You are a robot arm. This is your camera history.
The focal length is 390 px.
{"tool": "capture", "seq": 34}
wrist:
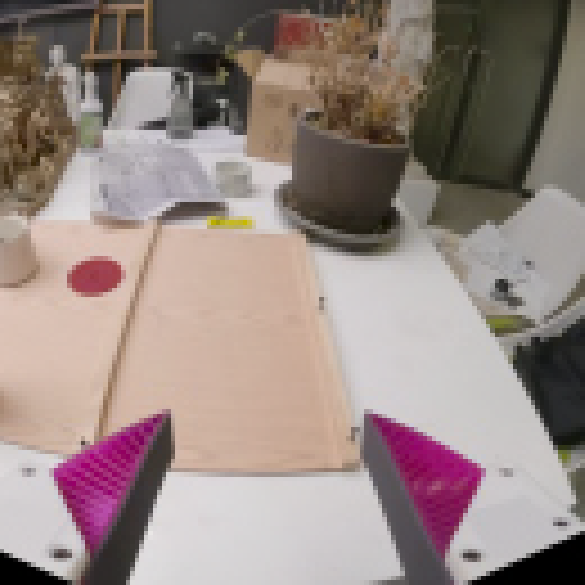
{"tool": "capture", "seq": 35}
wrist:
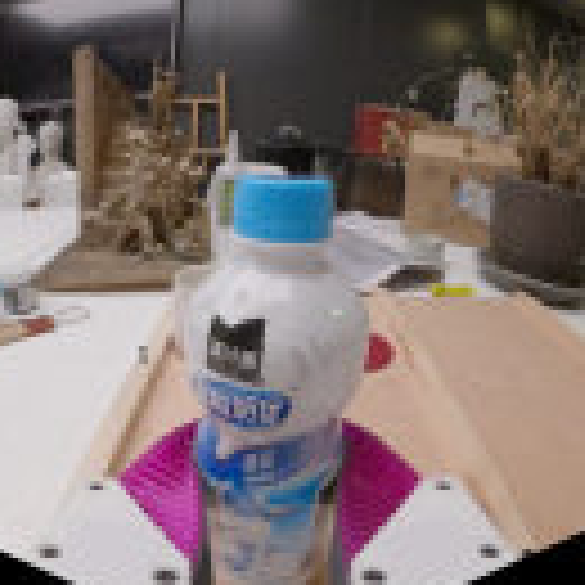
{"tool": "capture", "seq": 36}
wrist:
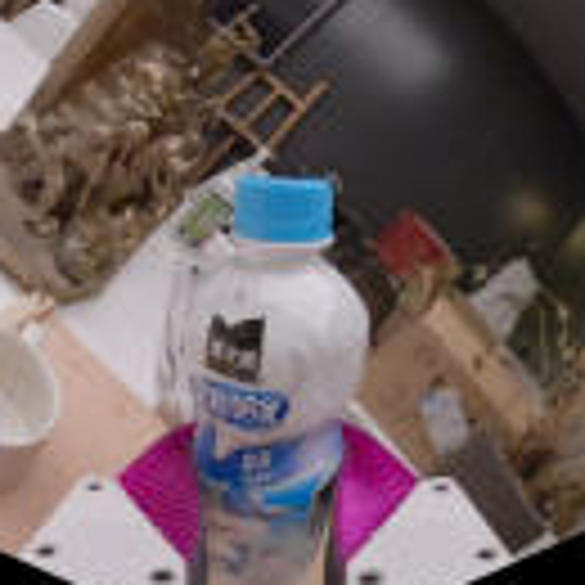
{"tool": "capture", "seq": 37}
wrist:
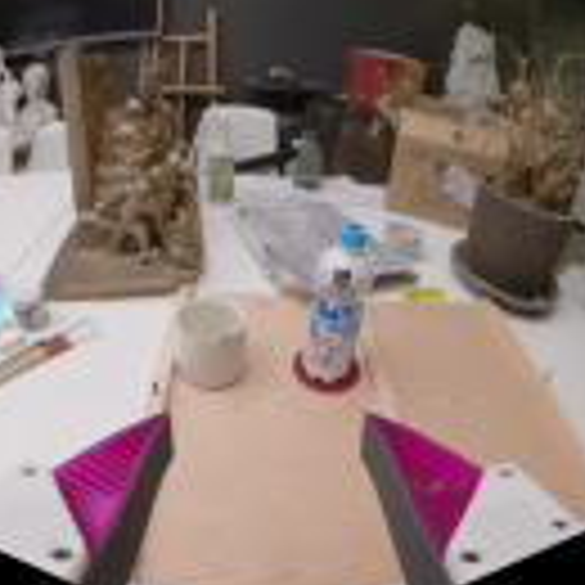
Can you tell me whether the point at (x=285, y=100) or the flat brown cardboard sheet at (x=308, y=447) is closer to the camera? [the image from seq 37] the flat brown cardboard sheet at (x=308, y=447)
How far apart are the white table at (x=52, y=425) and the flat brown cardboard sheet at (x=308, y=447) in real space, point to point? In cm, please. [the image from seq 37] 30.1 centimetres
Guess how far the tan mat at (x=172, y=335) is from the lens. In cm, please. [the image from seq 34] 50.1 centimetres
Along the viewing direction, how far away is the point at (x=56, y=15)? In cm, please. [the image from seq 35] 182.4 centimetres
